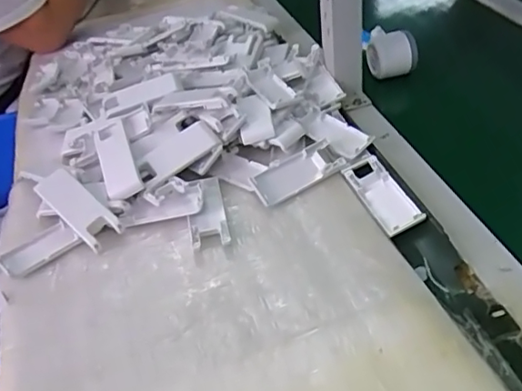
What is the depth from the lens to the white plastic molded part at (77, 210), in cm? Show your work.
Edge pixels: (55, 170), (119, 233)
Actual size parallel to the image plane ≈ 9.1 cm
Size in pixels = sqrt((119 - 55)^2 + (233 - 170)^2) = 90 px
Focal length ≈ 550 px
Distance from the camera = focal length * actual size / size in pixels = 550 * 9.1 / 90 = 55.6 cm
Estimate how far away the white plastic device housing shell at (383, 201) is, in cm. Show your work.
Edge pixels: (357, 162), (409, 228)
Actual size parallel to the image plane ≈ 8.5 cm
Size in pixels = sqrt((409 - 357)^2 + (228 - 162)^2) = 84 px
Distance from the camera = focal length * actual size / size in pixels = 550 * 8.5 / 84 = 55.7 cm
